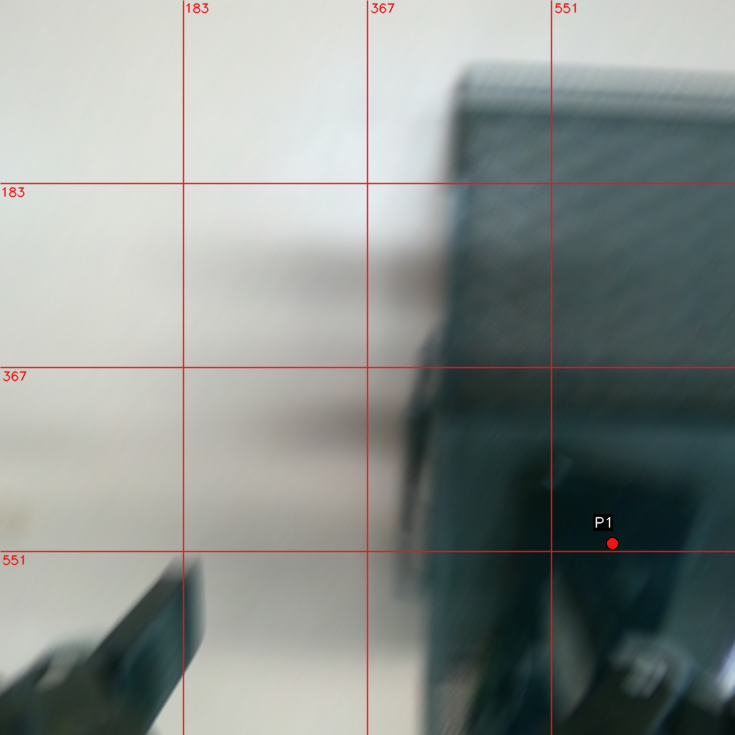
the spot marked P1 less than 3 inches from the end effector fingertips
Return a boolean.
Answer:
false
